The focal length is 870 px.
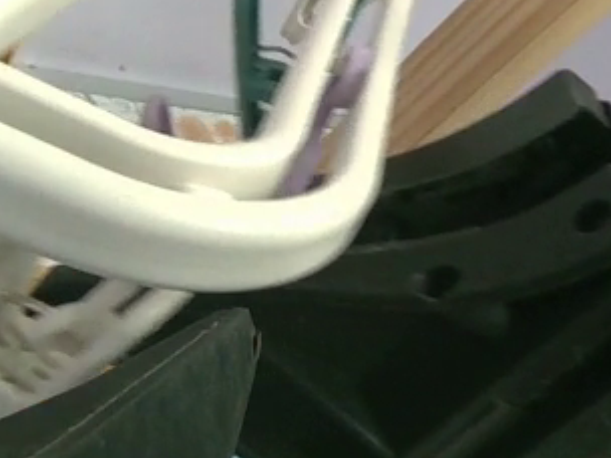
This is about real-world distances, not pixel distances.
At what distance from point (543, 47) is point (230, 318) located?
229 mm

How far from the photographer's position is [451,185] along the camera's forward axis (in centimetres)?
19.1

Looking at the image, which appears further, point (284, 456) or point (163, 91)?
point (163, 91)

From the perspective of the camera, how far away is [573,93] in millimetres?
190

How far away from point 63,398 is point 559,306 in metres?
0.097

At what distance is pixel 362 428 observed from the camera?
0.629 feet

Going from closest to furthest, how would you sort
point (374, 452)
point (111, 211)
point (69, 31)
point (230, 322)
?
point (111, 211), point (230, 322), point (374, 452), point (69, 31)

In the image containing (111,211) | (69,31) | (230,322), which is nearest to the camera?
(111,211)

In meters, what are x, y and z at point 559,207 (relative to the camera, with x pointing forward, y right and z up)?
(0.168, 0.051, 0.004)

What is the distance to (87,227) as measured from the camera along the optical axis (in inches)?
4.06

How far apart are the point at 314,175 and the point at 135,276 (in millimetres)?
34

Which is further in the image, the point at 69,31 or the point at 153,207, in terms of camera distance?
the point at 69,31

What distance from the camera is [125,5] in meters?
0.810

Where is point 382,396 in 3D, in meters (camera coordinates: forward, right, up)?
(0.190, 0.017, -0.037)

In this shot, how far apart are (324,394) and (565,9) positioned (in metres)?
0.196

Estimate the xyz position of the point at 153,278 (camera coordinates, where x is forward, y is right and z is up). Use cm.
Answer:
(10.6, -1.7, -0.6)

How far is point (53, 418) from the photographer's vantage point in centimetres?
10.2

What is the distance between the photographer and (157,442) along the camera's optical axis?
0.372 feet

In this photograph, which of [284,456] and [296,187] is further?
[284,456]

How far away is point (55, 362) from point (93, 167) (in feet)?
0.222

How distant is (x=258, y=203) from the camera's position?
0.372ft

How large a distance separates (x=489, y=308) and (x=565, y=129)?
4.6cm

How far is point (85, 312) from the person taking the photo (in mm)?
169
